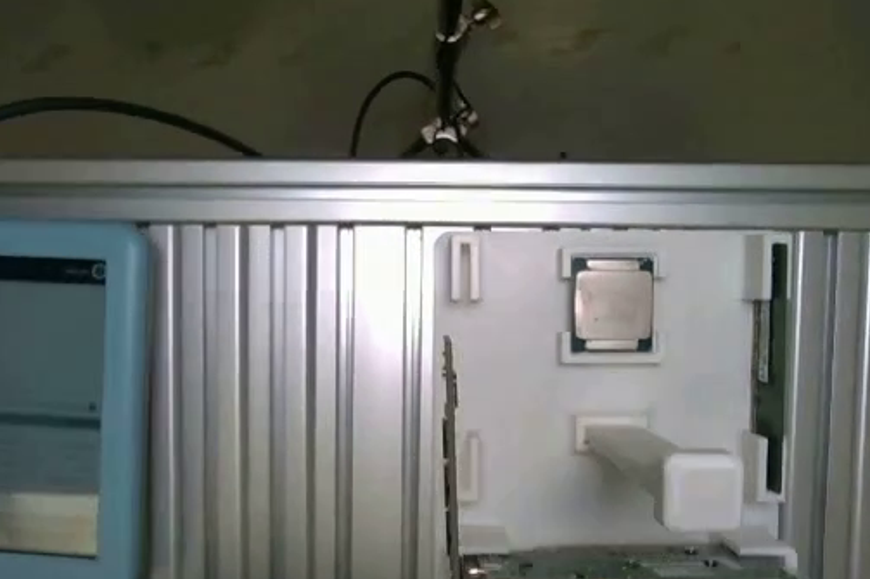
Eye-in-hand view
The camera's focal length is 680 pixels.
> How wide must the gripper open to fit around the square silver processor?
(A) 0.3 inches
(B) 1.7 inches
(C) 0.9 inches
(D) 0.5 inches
B
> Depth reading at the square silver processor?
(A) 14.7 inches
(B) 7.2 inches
A
